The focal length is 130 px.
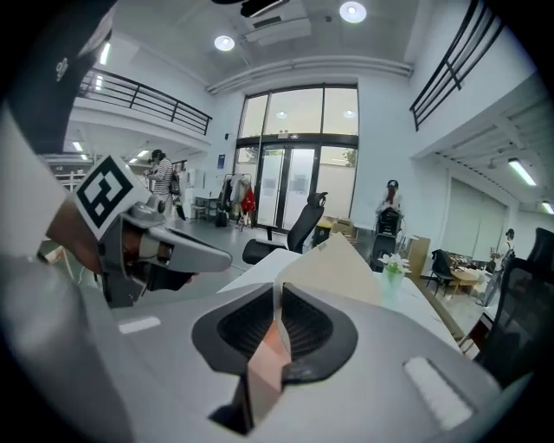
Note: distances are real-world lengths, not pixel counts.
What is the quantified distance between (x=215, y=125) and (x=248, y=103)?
1.26m

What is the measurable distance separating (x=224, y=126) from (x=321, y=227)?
13.029 feet

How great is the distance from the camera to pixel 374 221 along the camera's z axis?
2.33 metres

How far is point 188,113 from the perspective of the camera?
2752 millimetres

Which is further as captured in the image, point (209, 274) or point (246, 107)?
point (246, 107)

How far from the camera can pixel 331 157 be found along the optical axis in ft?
8.95

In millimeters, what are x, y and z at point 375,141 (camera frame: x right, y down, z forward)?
(2032, -1612, 2129)

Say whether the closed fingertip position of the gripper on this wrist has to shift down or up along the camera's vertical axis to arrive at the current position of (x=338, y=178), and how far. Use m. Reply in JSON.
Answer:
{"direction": "up", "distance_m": 0.941}

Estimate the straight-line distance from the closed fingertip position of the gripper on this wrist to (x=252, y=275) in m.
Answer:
0.34

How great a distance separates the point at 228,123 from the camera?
3.23 metres

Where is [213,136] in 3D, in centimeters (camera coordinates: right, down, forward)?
(-207.8, -259.6, 347.6)

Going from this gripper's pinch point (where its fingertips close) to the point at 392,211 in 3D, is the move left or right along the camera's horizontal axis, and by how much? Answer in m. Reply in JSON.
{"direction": "right", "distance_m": 1.533}

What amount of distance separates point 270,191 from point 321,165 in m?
1.41

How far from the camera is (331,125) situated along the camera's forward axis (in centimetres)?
257.3

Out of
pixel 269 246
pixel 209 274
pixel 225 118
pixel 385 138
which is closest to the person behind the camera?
pixel 269 246

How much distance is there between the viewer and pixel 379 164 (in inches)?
85.25

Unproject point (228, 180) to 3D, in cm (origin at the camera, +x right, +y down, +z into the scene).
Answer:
(-134.0, -99.2, 323.7)

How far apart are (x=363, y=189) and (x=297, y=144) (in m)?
1.87

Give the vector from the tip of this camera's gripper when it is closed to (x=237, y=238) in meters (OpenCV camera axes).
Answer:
(-0.857, 0.379, 2.529)

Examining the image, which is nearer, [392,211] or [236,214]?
[392,211]

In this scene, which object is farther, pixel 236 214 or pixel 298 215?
pixel 236 214

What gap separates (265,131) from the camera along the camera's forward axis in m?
3.17

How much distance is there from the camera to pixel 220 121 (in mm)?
3335

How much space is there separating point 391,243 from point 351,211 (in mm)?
1256

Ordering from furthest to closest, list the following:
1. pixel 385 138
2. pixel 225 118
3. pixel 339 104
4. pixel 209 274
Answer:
1. pixel 225 118
2. pixel 339 104
3. pixel 385 138
4. pixel 209 274

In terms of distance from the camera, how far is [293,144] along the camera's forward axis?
9.738ft

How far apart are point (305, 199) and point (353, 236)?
1.41m
